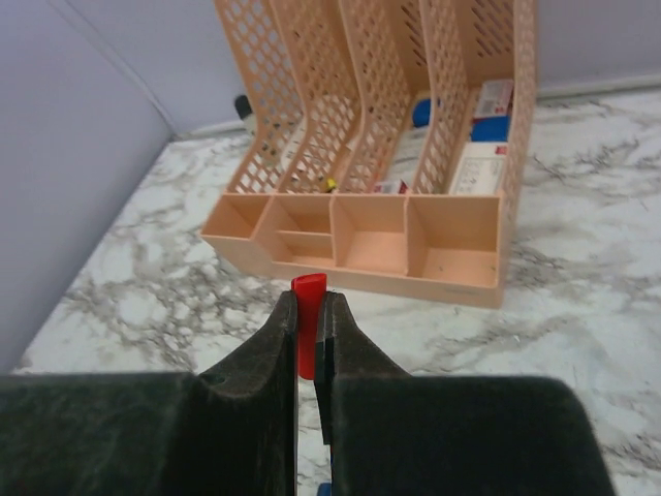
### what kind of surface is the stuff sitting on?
A white surface with grey-brown marble-style veining.

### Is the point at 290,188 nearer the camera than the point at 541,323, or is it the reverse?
Closer: the point at 541,323

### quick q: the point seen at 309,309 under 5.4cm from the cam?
No

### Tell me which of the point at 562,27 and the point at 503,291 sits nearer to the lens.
The point at 503,291 is nearer the lens.

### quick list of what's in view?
dark gripper fingers, a red item between them, a peach organizer with perforated dividers, small boxes and blue items

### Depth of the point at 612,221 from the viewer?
37.6cm or so.

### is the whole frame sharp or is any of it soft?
It's a bit soft overall, with blur most noticeable toward the left side.

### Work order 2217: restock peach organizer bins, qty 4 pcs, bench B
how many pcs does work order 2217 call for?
Work order 2217 calls for 4 pcs.

